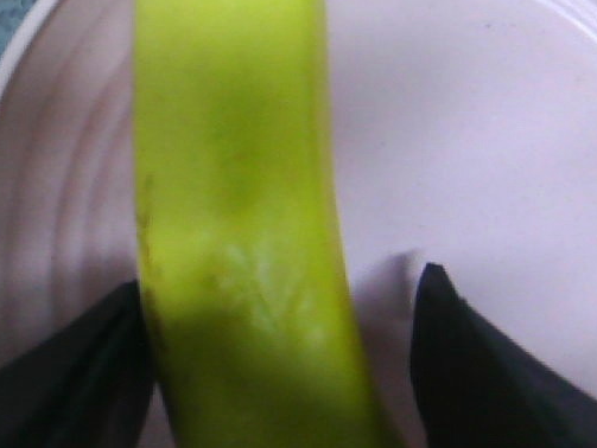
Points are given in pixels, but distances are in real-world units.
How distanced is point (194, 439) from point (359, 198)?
2.66 inches

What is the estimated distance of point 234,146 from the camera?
0.339 ft

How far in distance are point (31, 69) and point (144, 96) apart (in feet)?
0.089

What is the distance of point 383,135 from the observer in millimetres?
146

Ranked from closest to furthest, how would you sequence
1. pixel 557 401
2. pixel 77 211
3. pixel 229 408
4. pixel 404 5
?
pixel 557 401, pixel 229 408, pixel 77 211, pixel 404 5

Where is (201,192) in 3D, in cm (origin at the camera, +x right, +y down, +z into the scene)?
(-1.7, -0.6, 10.3)

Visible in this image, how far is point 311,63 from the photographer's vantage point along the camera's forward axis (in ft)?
0.365

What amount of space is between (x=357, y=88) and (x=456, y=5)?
3.3cm

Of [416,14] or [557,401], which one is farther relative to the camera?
[416,14]

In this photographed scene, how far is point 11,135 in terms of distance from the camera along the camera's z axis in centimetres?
11.3

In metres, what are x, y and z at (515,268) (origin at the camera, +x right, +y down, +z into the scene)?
(0.055, 0.011, 0.148)

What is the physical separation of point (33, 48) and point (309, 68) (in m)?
0.056

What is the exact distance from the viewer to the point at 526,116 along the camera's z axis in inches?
5.93

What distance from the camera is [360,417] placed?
10.3 cm

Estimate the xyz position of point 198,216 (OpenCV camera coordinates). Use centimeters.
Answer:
(-1.8, -0.1, 10.2)

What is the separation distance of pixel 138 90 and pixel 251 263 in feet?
0.127

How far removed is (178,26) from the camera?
10.7 cm

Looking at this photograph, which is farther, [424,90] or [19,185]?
[424,90]

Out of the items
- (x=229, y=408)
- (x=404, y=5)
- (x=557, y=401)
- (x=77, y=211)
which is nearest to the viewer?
(x=557, y=401)

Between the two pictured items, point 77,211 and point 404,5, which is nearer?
point 77,211

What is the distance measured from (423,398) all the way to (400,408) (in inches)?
0.82

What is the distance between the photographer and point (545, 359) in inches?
5.77

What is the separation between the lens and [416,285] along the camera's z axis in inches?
5.68
